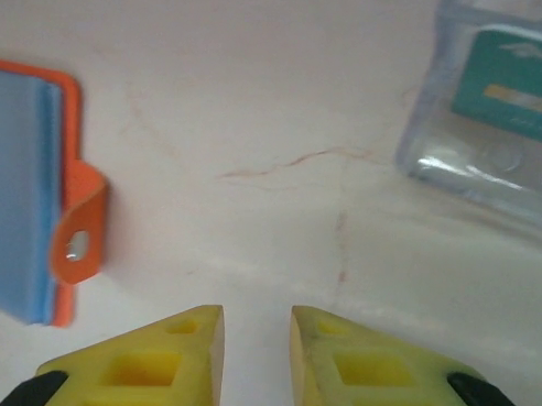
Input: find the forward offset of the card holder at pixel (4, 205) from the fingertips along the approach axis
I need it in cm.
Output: roughly 7.0cm
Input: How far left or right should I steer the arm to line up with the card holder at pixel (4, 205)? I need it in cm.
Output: left 9.5cm
